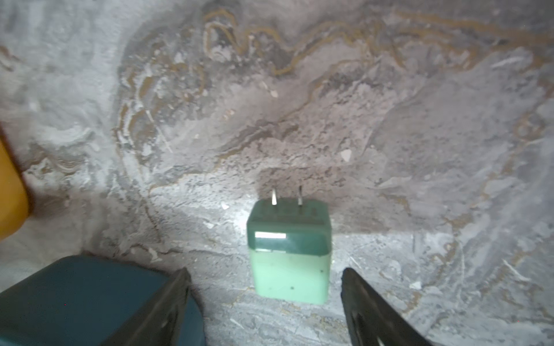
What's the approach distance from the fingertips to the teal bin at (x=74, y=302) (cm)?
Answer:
~1.3 cm.
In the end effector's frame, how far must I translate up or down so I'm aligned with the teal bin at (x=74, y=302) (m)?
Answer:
Down 0.039 m.
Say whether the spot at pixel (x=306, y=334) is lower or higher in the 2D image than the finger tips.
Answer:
Lower.
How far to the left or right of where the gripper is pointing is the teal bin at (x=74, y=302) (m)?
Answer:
Left 0.126 m.
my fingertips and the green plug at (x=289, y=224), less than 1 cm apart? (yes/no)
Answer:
No.
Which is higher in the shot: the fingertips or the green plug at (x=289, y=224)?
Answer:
The green plug at (x=289, y=224).
